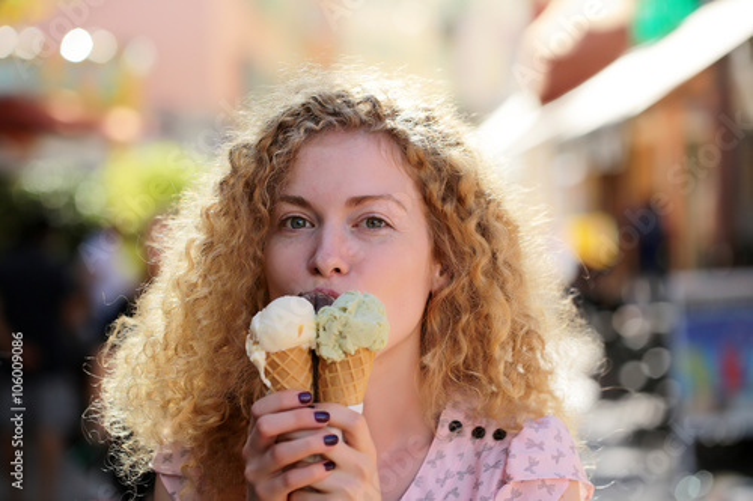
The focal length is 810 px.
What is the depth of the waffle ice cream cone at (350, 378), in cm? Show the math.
Opposite edges: (360, 349), (360, 406)
Physical size: about 11.7 cm
Apparent size = 406 - 349 = 57 px
Depth = focal length * physical size / apparent size = 810 * 11.7 / 57 = 166.3 cm
